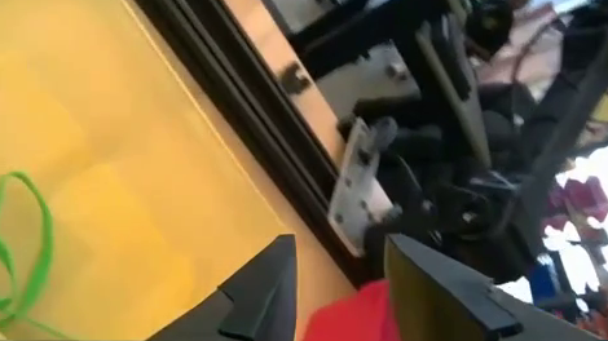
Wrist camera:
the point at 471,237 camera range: 13.0 inches
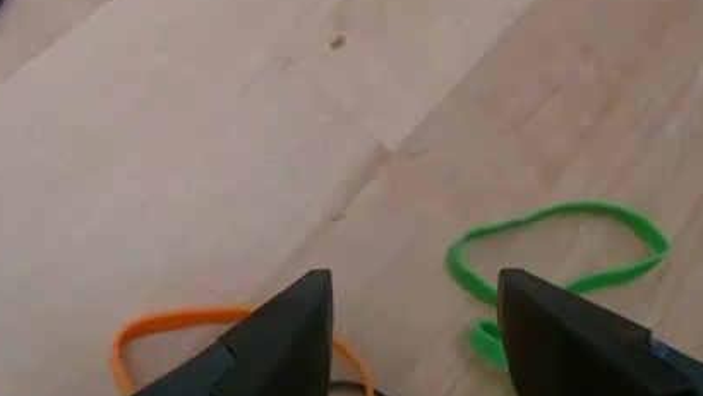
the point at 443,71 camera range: 7.3 inches
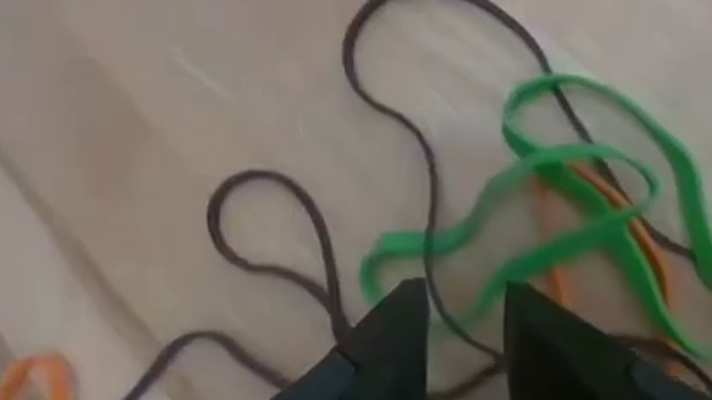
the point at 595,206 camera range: 5.0 inches
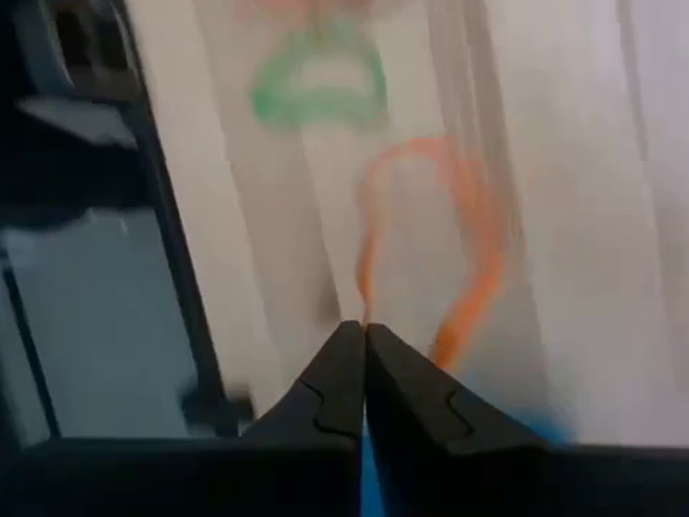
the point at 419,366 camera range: 3.3 inches
